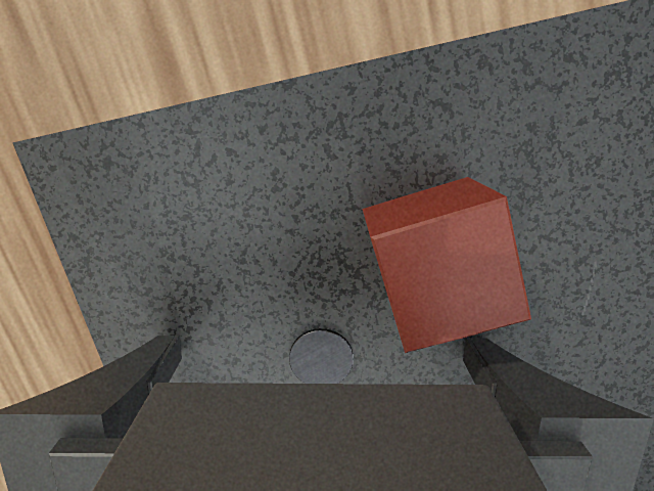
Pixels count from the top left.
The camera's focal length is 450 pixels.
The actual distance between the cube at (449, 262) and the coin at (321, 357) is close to seven centimetres.
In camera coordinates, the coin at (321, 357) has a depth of seventeen centimetres.
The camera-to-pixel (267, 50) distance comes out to fourteen centimetres.
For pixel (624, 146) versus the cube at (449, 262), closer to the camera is the cube at (449, 262).
